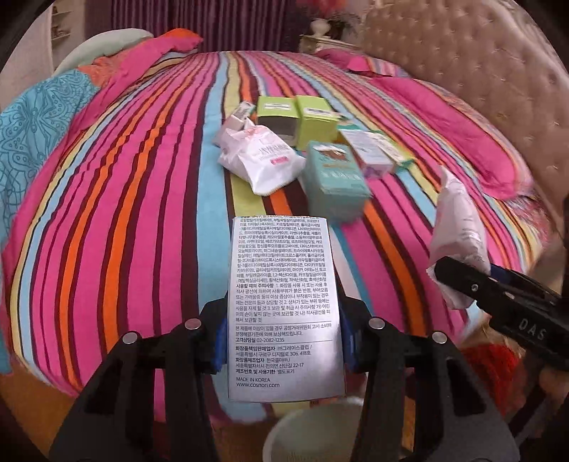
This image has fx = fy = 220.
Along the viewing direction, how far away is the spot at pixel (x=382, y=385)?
It's about 4.5 cm away.
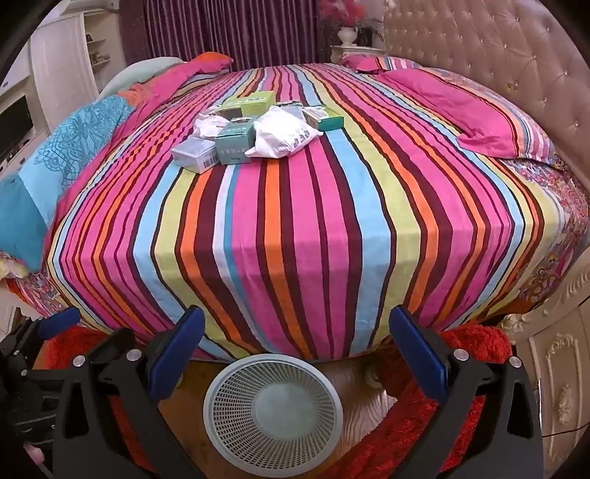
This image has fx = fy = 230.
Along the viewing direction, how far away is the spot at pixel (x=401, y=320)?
It's about 9.5 cm away.
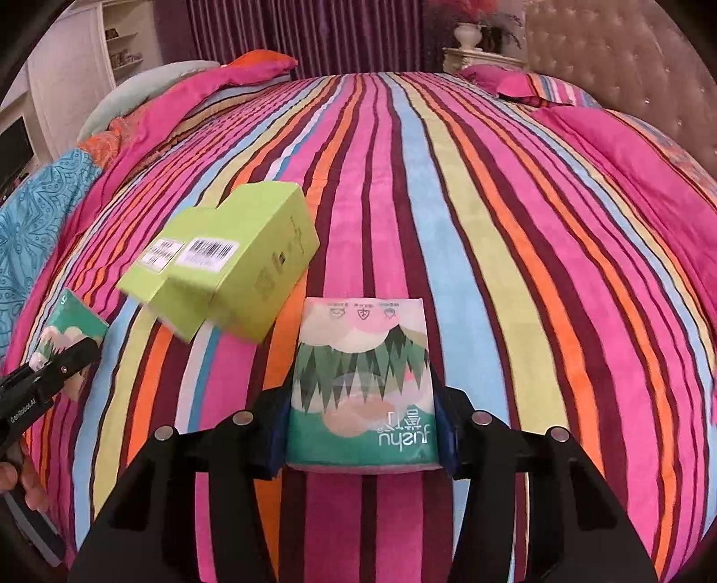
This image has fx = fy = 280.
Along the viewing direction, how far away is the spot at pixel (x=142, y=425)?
It's about 12.1 cm away.
